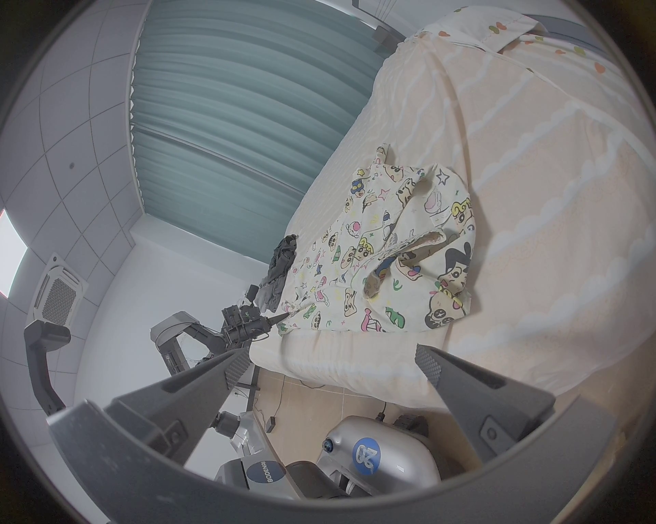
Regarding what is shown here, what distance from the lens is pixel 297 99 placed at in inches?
45.69

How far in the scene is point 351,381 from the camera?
0.253 meters

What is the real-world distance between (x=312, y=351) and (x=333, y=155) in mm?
1311

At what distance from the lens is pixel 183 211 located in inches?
84.27

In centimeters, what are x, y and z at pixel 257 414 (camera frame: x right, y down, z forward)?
(-92.7, 201.7, 179.9)

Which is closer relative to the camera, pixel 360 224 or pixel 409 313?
pixel 409 313

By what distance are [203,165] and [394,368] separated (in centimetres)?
241.3

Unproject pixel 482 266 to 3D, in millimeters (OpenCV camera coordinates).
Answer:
(145, 5, 134)

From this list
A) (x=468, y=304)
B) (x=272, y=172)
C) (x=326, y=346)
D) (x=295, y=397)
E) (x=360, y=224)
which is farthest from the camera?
(x=272, y=172)

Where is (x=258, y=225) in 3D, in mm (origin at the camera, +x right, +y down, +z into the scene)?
(-953, -501, 2318)

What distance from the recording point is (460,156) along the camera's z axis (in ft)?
0.555

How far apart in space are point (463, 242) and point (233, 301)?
3003 mm

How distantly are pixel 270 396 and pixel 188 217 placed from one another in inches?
107.60

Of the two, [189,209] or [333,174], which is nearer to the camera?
[333,174]

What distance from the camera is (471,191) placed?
16.1cm

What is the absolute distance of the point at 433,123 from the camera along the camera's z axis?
0.220 m

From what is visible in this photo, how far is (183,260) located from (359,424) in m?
3.131

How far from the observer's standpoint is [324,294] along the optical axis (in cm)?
38.0

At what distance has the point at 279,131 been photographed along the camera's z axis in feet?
4.560

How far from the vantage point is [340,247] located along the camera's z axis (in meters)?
0.413

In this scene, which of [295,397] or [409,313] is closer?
[409,313]

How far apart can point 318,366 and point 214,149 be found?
217.6cm

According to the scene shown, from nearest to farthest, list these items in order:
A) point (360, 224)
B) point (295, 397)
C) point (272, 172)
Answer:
point (360, 224)
point (295, 397)
point (272, 172)
